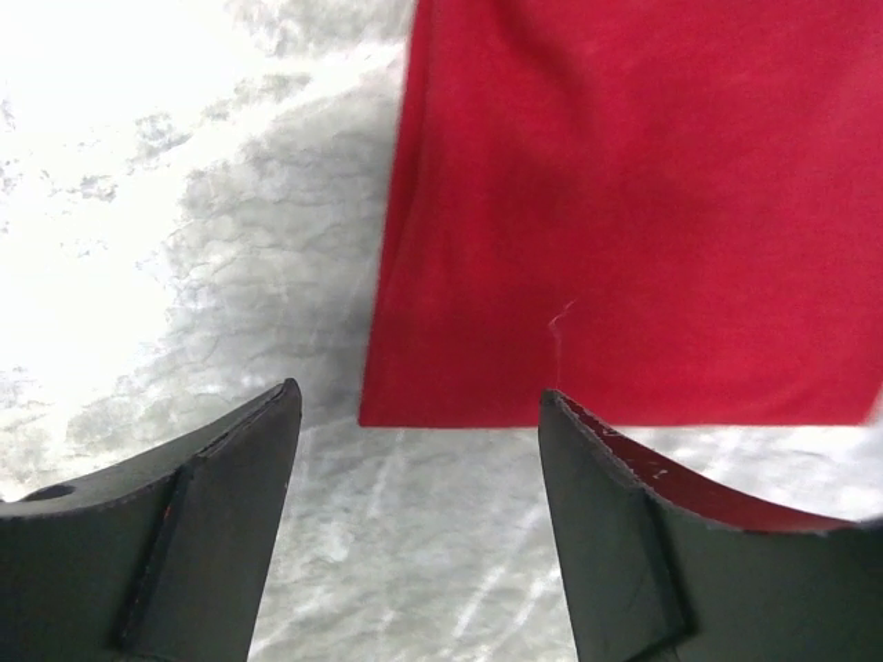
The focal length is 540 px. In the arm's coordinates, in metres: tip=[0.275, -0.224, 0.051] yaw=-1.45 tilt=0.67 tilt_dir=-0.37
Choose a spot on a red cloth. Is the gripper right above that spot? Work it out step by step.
Red cloth: pixel (636, 214)
Going straight down, the gripper lands at: (384, 355)
Gap right in the picture: about 0.087 m
Gap up in the picture: about 0.046 m
Picture right, in the arm's axes = (cos(yaw), sin(yaw)) = (cos(-1.45), sin(-1.45)) = (0.121, -0.993)
Picture up, in the arm's axes = (-sin(yaw), cos(yaw)) = (0.993, 0.121)
Move = gap right * picture right + gap up * picture up = 0.087 * (0.121, -0.993) + 0.046 * (0.993, 0.121) = (0.056, -0.081) m
Target = tip + move = (0.275, -0.224) + (0.056, -0.081) = (0.331, -0.305) m
Distance to move = sqrt(0.056^2 + (-0.081)^2) = 0.098 m
Lined up (within 0.02 m)? 0.098 >= 0.02, so no
